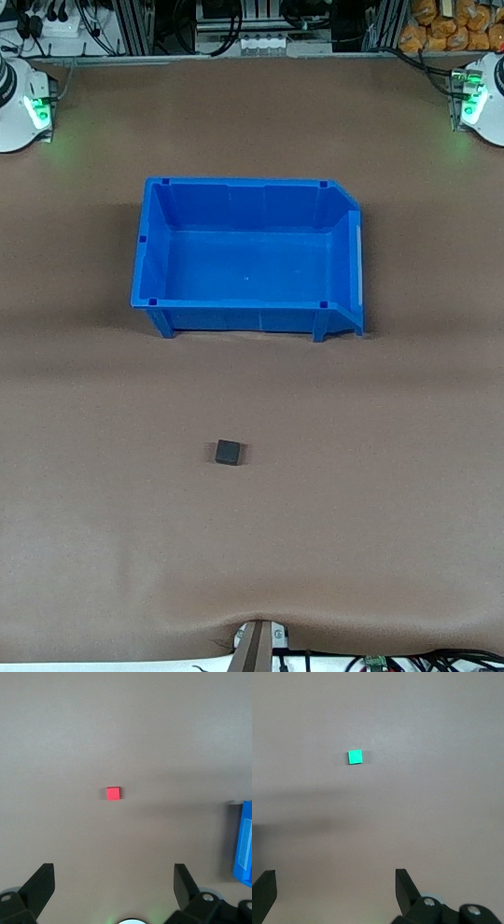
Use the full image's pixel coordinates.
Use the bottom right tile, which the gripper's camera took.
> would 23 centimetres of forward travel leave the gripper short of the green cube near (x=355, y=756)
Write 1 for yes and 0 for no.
1
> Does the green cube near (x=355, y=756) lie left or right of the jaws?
right
